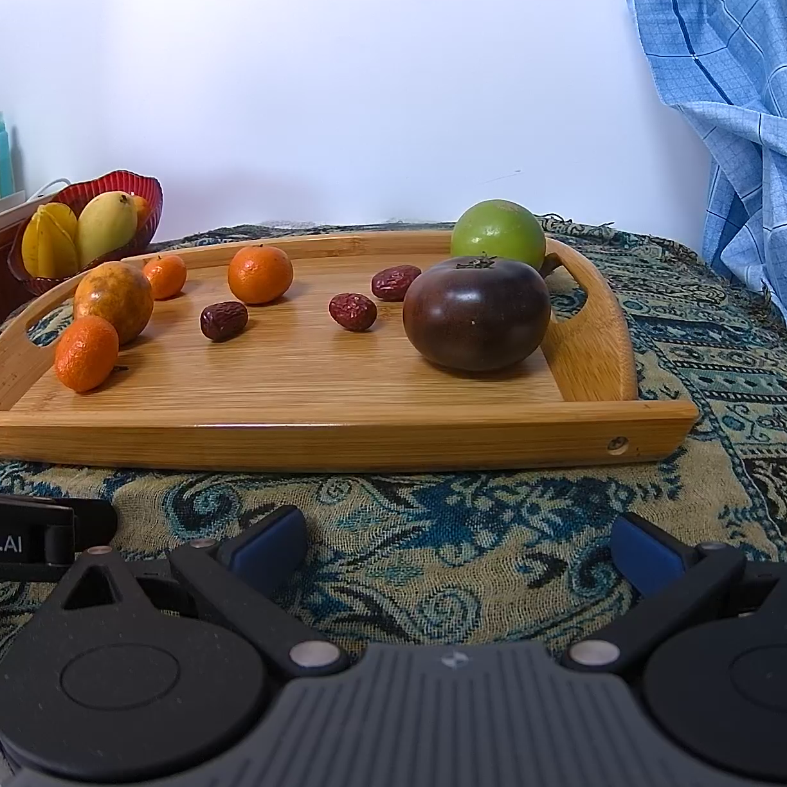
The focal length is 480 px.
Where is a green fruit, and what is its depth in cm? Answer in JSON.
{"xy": [498, 234], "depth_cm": 26.1}
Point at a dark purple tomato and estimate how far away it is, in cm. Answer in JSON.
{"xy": [477, 314], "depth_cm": 18.9}
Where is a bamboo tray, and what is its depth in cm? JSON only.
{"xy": [308, 384], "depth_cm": 20.6}
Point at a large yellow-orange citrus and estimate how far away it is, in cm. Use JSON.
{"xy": [114, 300], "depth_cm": 21.4}
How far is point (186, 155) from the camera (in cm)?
56.8
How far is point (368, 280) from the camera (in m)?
0.312
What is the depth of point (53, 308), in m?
0.241
